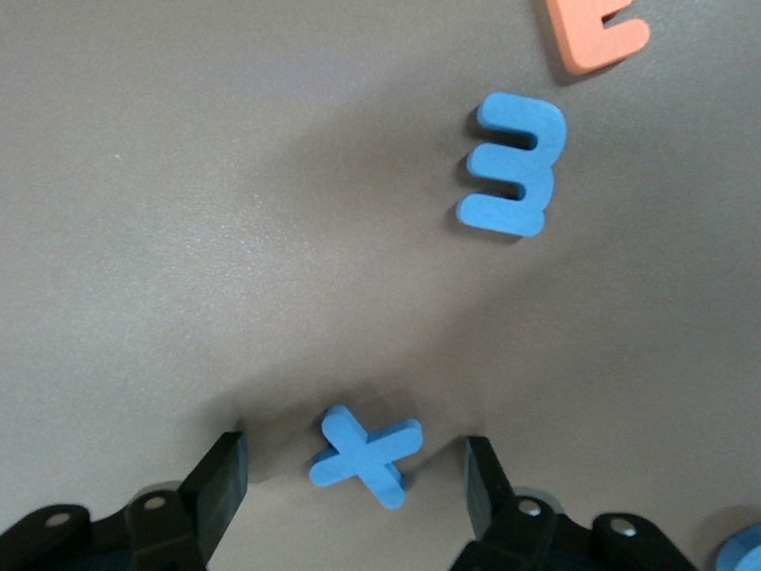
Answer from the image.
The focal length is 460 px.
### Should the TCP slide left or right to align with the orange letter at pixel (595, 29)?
right

